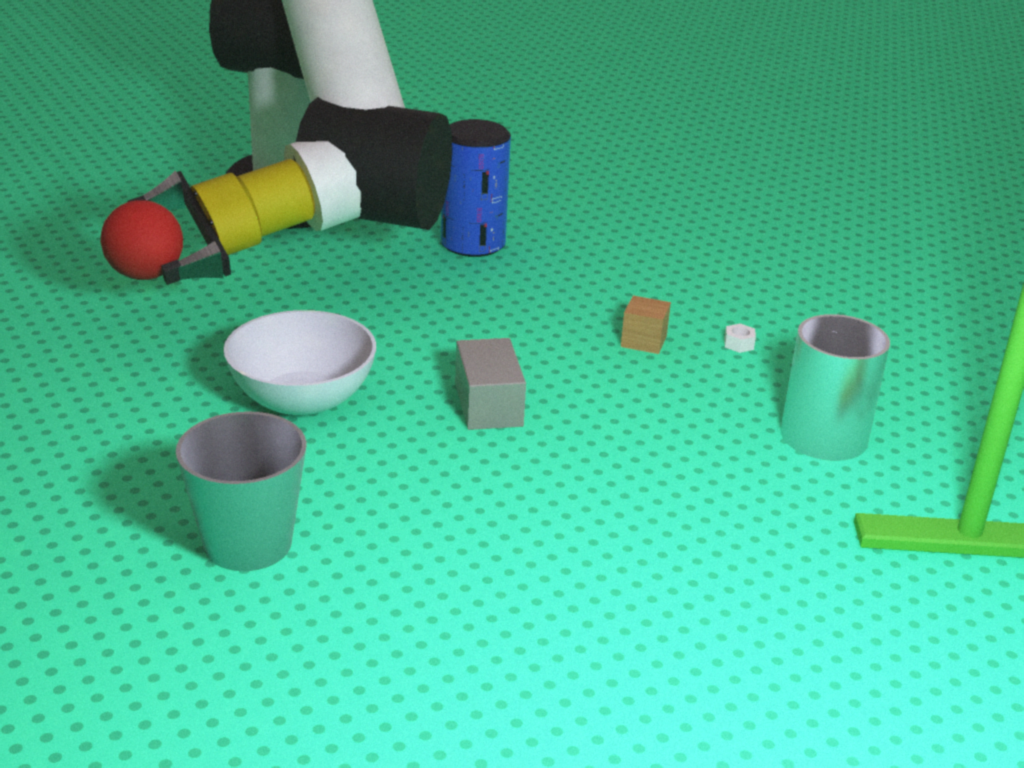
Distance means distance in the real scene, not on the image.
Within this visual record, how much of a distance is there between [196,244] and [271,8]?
0.789 ft

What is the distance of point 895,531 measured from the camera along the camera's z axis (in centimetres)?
98.9

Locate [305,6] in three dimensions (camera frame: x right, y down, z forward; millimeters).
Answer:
(-186, -340, 1238)

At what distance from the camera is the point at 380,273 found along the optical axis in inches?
52.14

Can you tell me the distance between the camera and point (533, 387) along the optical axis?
3.801ft

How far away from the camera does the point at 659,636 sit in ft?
2.95

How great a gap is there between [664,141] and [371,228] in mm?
430

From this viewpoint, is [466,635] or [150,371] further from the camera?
[150,371]

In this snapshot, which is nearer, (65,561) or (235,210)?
(65,561)

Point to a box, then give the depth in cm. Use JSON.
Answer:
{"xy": [490, 383], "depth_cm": 108.0}

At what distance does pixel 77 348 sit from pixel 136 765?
491 mm

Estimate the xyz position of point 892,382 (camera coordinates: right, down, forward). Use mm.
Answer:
(330, -1, 1193)

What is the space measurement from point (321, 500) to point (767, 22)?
136.6 centimetres

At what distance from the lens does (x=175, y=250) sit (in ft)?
3.76

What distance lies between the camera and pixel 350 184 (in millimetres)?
1186

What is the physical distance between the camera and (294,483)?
0.92 metres

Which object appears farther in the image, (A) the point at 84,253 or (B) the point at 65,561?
(A) the point at 84,253

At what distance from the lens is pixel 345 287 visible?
1.30m

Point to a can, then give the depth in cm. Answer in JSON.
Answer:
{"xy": [477, 189], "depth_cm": 132.2}
